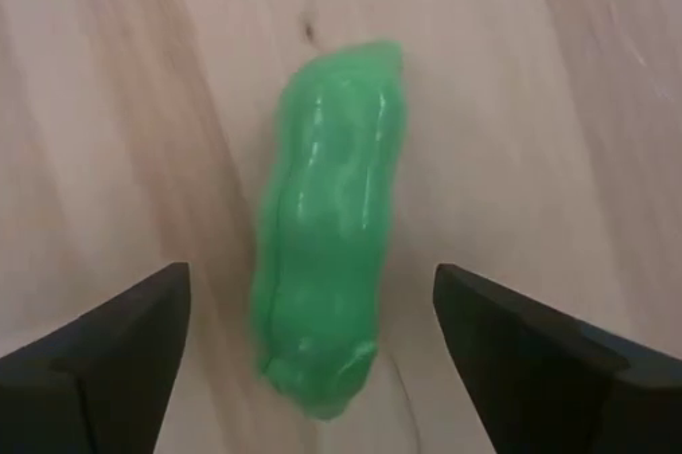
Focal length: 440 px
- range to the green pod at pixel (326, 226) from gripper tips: 2.5 centimeters
